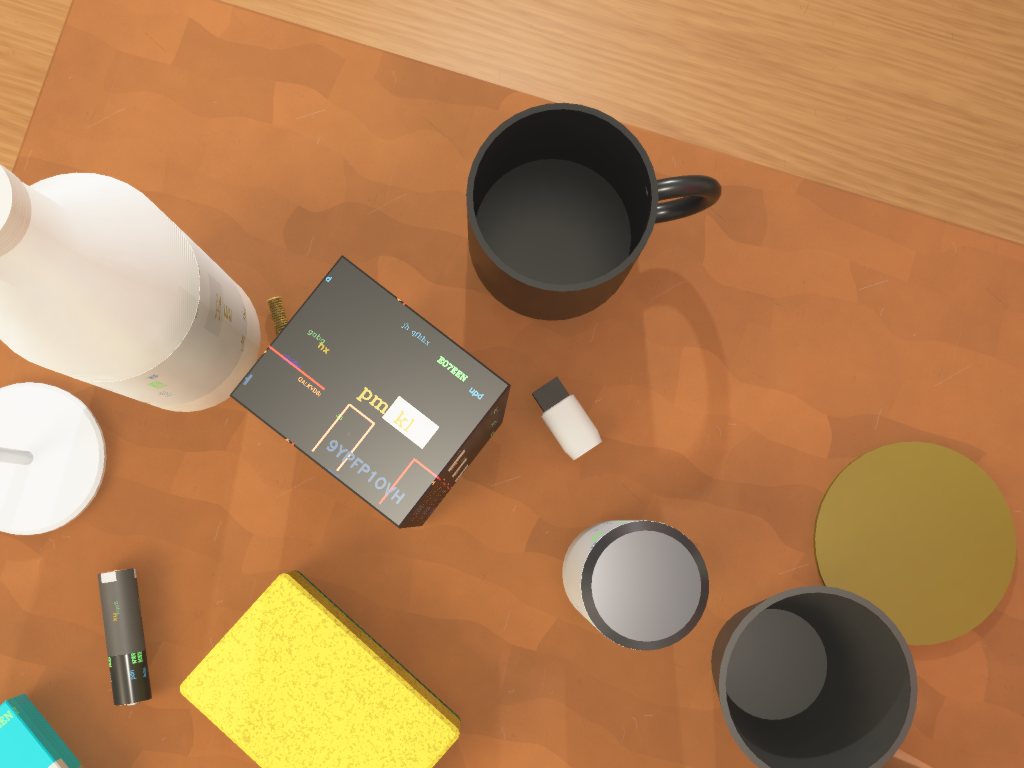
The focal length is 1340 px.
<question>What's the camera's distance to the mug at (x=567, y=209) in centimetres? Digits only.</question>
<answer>69.6</answer>
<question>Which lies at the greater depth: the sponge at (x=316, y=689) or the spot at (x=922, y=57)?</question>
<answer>spot at (x=922, y=57)</answer>
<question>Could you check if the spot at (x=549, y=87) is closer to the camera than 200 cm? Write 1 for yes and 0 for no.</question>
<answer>1</answer>
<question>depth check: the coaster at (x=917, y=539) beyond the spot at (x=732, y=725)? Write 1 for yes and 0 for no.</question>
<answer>1</answer>
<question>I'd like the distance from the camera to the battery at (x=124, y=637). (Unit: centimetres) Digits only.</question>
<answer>65.5</answer>
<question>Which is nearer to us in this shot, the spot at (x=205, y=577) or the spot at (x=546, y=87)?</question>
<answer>spot at (x=205, y=577)</answer>
